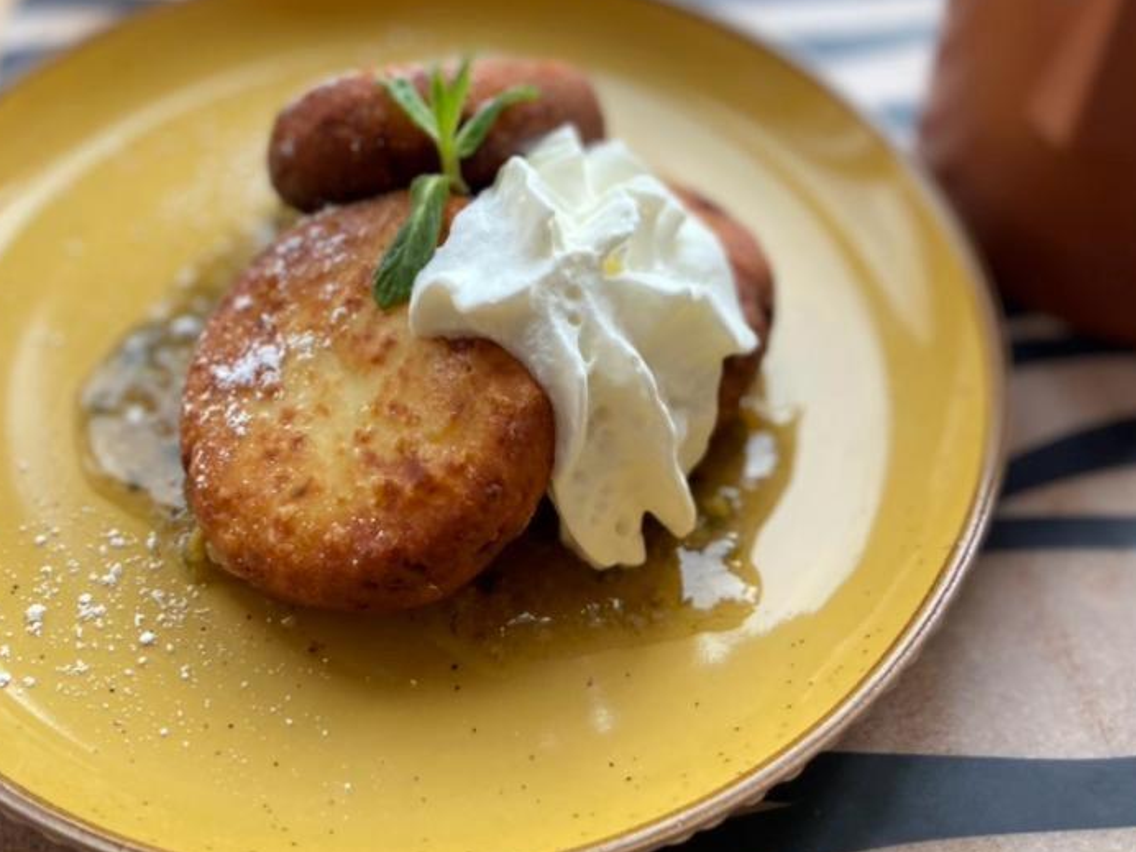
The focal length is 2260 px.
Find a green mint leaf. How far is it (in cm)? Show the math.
Position in the image: (412, 242)
Edges: (383, 309), (440, 173)
Apparent size = sqrt((440 - 383)^2 + (309 - 173)^2) = 147 px
Physical size ≈ 2.7 cm
Distance = focal length * physical size / apparent size = 2260 * 2.7 / 147 = 41.5 cm
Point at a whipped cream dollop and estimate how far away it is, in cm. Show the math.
Position in the image: (598, 327)
Edges: (535, 146), (677, 534)
Apparent size = sqrt((677 - 535)^2 + (534 - 146)^2) = 413 px
Physical size ≈ 7.4 cm
Distance = focal length * physical size / apparent size = 2260 * 7.4 / 413 = 40.5 cm
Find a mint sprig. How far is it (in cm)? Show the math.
Position in the image: (448, 164)
Edges: (386, 309), (468, 59)
Apparent size = sqrt((468 - 386)^2 + (309 - 59)^2) = 263 px
Physical size ≈ 4.9 cm
Distance = focal length * physical size / apparent size = 2260 * 4.9 / 263 = 42.1 cm
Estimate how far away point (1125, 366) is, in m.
0.485
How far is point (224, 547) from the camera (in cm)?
39.0
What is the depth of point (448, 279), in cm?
39.8
